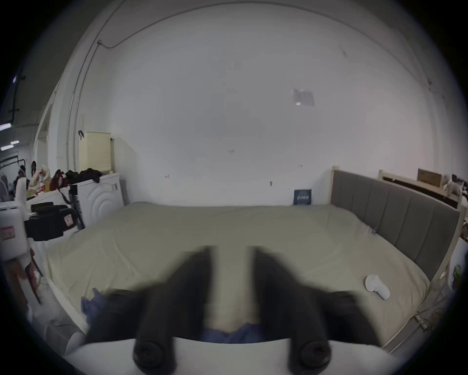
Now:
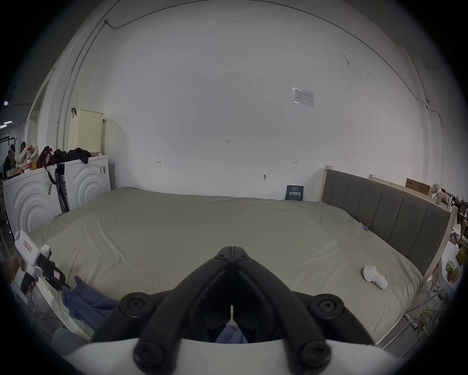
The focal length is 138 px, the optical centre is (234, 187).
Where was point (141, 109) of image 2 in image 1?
[146, 126]
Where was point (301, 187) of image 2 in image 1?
[309, 191]
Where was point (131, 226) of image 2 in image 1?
[143, 241]
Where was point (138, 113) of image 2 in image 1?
[143, 130]
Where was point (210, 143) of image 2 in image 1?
[215, 155]
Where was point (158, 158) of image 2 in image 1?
[166, 172]
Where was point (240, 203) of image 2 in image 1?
[247, 212]
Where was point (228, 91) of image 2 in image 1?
[227, 101]
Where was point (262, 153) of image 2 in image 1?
[266, 160]
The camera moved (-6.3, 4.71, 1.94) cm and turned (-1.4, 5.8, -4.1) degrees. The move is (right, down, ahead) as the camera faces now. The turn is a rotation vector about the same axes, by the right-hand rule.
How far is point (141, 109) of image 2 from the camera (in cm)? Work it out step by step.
In image 1: (146, 126)
Lens distortion: too large to triangulate
Depth ≈ 102.5 cm
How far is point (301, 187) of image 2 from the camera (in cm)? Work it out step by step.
In image 1: (309, 191)
Lens distortion: too large to triangulate
Depth ≈ 121.3 cm
